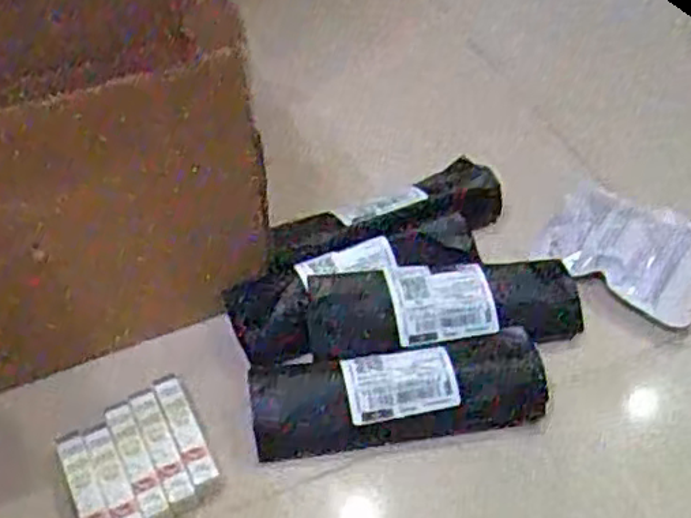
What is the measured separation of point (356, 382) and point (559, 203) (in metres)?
0.262

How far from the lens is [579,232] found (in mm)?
689

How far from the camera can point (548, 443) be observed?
58.0 centimetres

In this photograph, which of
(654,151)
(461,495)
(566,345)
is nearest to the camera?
(461,495)

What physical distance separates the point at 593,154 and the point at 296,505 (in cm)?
37.7

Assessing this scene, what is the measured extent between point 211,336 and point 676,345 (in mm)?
352

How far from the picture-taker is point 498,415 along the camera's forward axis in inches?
23.21

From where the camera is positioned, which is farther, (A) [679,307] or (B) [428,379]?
(A) [679,307]

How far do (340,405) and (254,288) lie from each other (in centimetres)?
12.3

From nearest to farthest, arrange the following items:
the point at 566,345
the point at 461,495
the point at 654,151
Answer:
the point at 461,495 < the point at 566,345 < the point at 654,151

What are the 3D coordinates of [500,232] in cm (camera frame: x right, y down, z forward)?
(13.1, -2.2, 70.2)

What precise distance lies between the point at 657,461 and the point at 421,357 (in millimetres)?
175

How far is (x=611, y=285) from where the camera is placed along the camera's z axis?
0.644 meters

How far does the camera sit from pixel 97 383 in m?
0.606

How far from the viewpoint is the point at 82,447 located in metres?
0.559

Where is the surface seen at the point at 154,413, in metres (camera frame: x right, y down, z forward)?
(-0.131, 0.106, 0.576)

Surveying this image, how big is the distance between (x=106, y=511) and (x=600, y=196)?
46.4 cm

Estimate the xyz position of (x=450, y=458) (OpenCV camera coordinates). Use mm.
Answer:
(72, 137, 573)

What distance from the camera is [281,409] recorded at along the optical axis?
58.9 cm

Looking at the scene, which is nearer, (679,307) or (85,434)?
(85,434)

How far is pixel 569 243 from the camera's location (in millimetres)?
683

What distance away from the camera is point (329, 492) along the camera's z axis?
55.2cm
